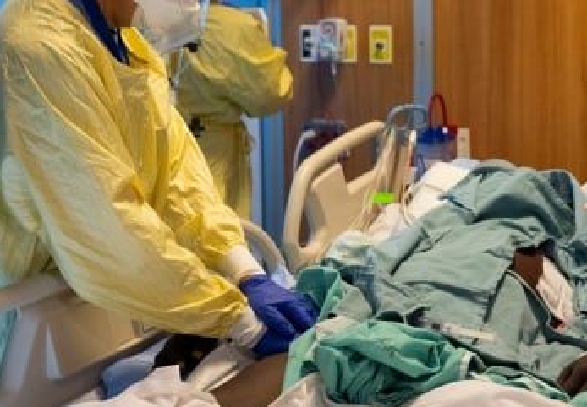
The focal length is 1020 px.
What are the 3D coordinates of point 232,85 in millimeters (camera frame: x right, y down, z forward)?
(-199, -391, 3383)

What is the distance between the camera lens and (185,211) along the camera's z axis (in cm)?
229

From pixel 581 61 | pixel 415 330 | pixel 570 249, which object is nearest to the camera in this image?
pixel 415 330

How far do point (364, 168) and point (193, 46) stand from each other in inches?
49.3

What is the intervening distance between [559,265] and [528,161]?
167 cm

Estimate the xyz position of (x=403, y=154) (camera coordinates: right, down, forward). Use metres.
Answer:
(0.34, -0.15, 3.16)

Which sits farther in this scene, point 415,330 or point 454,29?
point 454,29

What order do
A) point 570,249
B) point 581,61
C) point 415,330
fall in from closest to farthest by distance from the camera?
point 415,330 → point 570,249 → point 581,61

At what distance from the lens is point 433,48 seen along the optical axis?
409cm

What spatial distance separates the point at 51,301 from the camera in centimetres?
201

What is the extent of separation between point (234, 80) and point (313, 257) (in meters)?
0.81

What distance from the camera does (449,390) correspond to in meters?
1.67

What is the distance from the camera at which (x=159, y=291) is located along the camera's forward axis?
6.34ft

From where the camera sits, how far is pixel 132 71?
216 centimetres

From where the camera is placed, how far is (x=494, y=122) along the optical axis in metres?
4.02

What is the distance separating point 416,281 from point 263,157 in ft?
8.21

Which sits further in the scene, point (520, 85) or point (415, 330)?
point (520, 85)

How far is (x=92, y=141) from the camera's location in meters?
1.93

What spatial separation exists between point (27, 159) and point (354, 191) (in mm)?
1366

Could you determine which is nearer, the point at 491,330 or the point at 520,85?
the point at 491,330

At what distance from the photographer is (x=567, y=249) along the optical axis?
7.91ft

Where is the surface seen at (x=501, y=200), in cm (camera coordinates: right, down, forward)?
(51, -1, 246)

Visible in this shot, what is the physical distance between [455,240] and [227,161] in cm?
142
